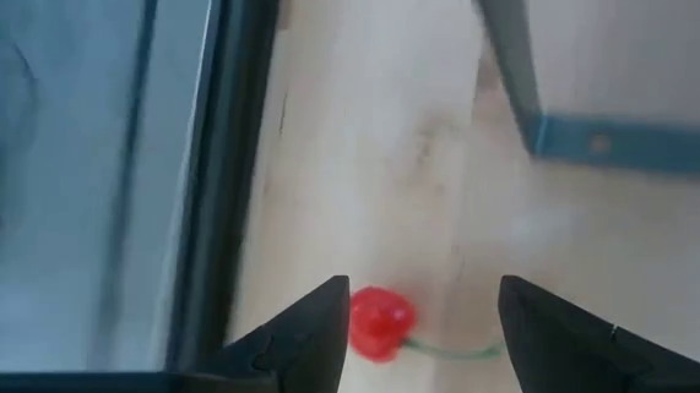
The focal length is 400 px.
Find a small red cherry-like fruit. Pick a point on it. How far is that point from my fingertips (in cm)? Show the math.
Where the fingertips would meet: at (431, 293), depth: about 11.0 cm
Small red cherry-like fruit: at (383, 322), depth: about 13.4 cm
Forward = object depth - fingertip depth = 13.4 - 11.0 = 2.4 cm
Right of the fingertips: about -1.4 cm
Down from the fingertips: about 1.4 cm
Total distance = sqrt(forward^2 + right^2 + down^2) = sqrt(2.4^2 + (-1.4)^2 + 1.4^2) = 3.1 cm
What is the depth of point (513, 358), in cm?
9.7
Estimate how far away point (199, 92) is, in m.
0.169
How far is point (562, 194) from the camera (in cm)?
12.3
